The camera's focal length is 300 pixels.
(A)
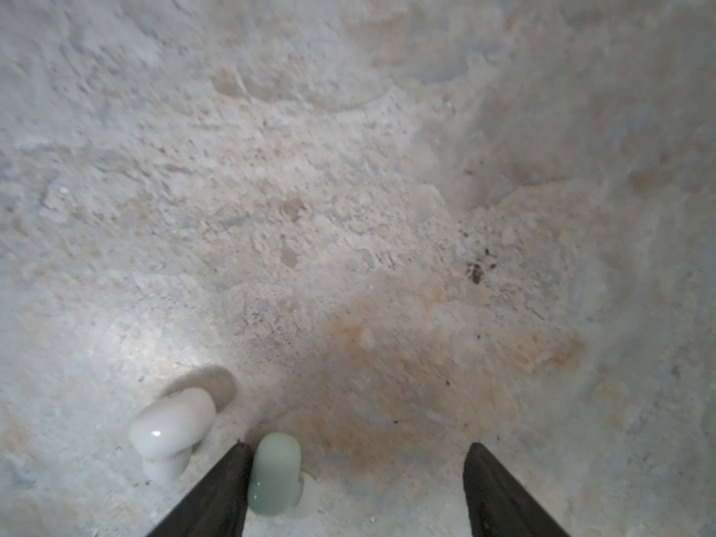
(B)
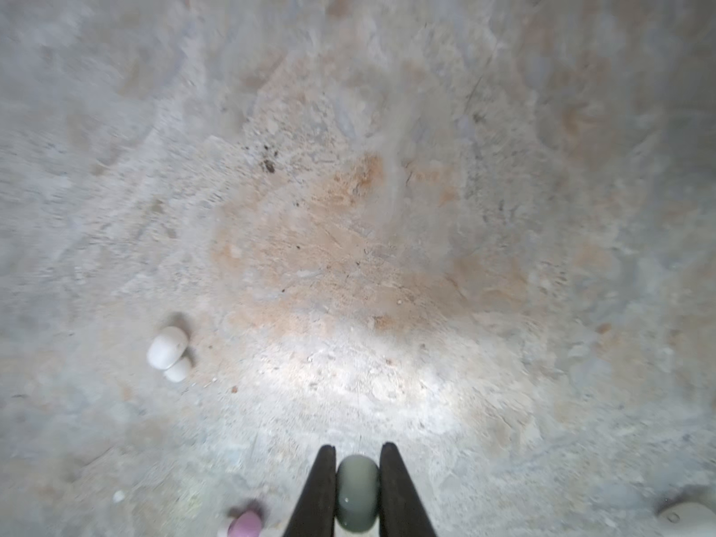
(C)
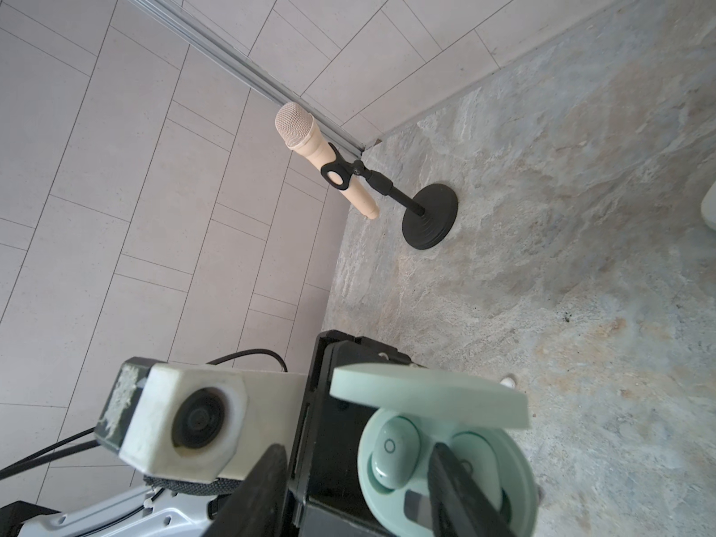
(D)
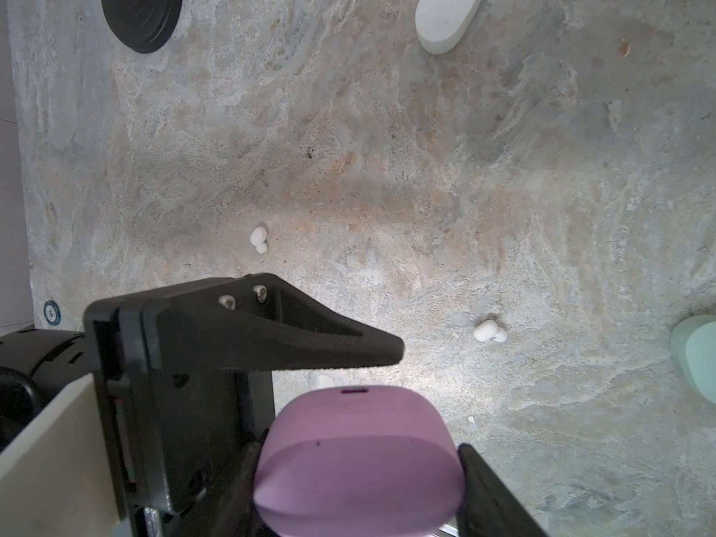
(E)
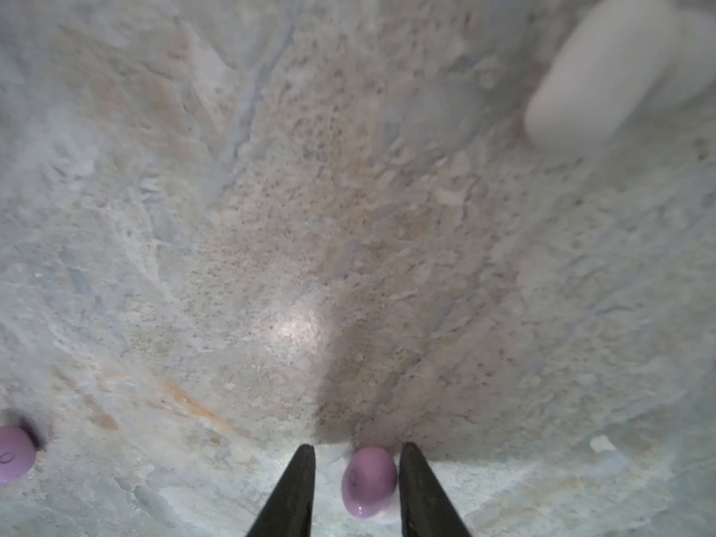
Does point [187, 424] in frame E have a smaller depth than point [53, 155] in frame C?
Yes

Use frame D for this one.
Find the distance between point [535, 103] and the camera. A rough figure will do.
251 millimeters

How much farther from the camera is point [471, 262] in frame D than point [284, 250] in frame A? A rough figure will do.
187 millimeters

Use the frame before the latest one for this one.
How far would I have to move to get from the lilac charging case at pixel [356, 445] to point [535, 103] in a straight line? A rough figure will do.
282 millimeters

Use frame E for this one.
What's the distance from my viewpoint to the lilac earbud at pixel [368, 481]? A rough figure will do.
90 millimeters

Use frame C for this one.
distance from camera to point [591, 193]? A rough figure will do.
362 millimeters

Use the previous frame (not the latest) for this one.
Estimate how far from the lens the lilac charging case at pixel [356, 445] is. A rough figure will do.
75 millimeters

